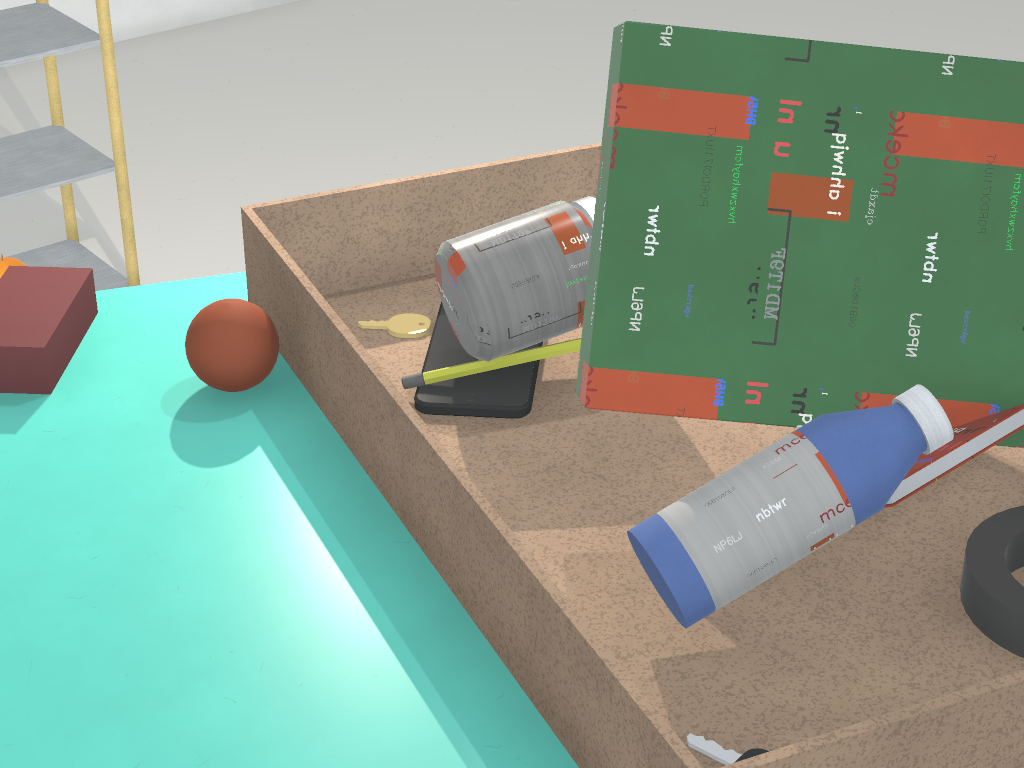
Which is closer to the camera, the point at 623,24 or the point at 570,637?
the point at 570,637

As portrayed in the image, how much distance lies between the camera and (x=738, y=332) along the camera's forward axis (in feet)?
3.081

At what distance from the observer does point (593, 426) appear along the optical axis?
3.613 feet

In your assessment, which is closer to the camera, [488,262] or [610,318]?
[610,318]

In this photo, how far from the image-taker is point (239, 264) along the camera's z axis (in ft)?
9.471

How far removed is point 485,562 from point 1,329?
403 millimetres

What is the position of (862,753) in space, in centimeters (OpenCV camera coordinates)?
(14.2, 15.0, 75.9)

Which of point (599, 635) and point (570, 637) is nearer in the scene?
point (570, 637)

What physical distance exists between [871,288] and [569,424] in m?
0.231

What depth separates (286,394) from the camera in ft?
3.742

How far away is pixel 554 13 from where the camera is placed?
12.901 ft

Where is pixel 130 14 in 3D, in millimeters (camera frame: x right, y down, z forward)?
(-772, -748, 3776)

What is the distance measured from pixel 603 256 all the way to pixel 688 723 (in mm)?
233

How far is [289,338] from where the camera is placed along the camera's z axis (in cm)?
115.7

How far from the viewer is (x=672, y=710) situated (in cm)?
87.6

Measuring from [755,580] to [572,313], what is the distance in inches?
12.43

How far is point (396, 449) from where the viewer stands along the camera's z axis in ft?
3.282
